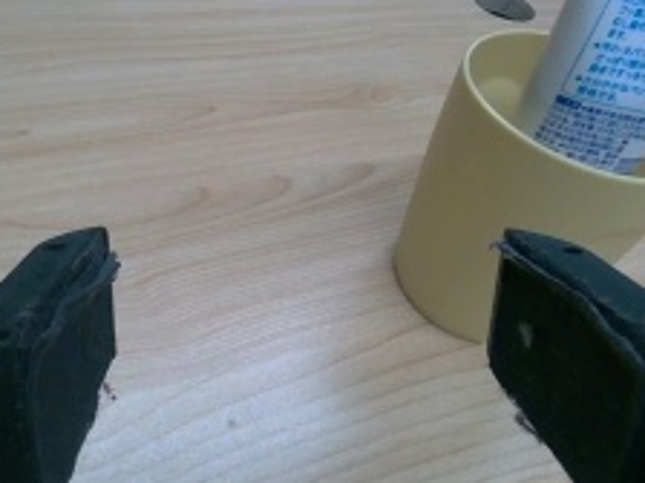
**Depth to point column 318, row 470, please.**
~8.6 in

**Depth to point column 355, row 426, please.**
~9.2 in

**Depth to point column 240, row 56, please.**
~14.8 in

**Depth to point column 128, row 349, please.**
~9.0 in

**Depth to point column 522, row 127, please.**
~8.4 in

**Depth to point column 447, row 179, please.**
~9.1 in

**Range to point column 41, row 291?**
~2.9 in

